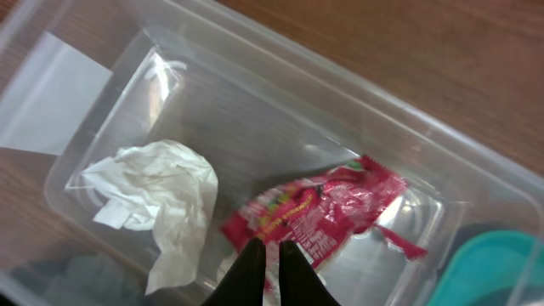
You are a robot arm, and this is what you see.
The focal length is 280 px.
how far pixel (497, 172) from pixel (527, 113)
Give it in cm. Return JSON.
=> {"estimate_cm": 15.7}
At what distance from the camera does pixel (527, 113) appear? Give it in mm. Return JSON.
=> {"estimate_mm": 237}
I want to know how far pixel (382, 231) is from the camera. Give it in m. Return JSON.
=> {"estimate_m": 0.229}
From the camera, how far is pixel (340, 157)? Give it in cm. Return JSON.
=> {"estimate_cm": 23.8}
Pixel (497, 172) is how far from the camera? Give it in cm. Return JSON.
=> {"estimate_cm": 13.5}
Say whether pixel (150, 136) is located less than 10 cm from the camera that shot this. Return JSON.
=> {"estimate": false}
